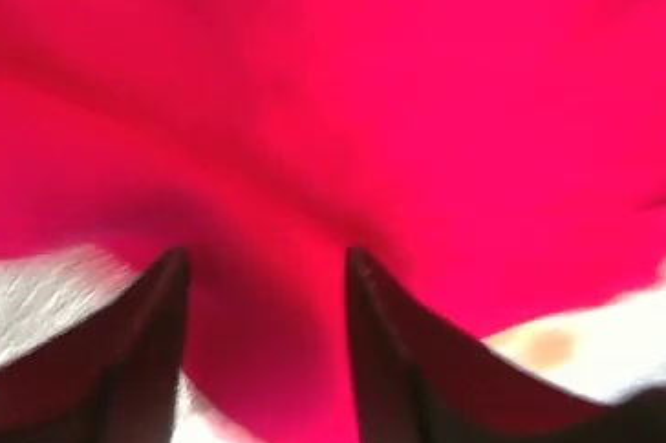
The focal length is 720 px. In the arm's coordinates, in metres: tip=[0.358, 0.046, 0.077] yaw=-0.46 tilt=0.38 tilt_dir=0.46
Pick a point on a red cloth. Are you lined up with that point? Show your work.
Red cloth: at (480, 2)
Where the gripper would land: (223, 142)
Error right in the picture ≈ 0.069 m
Error up in the picture ≈ 0.032 m
Picture right, in the arm's axes = (cos(yaw), sin(yaw)) = (cos(-0.46), sin(-0.46)) = (0.896, -0.444)
Picture up, in the arm's axes = (-sin(yaw), cos(yaw)) = (0.444, 0.896)
Move = error right × picture right + error up × picture up = 0.069 × (0.896, -0.444) + 0.032 × (0.444, 0.896) = (0.076, -0.002) m
New position = tip + move = (0.358, 0.046) + (0.076, -0.002) = (0.434, 0.044) m
Distance to move = √(0.076² + (-0.002)²) = 0.076 m
Lined up (within 0.02 m)? 0.076 ≥ 0.02, so no
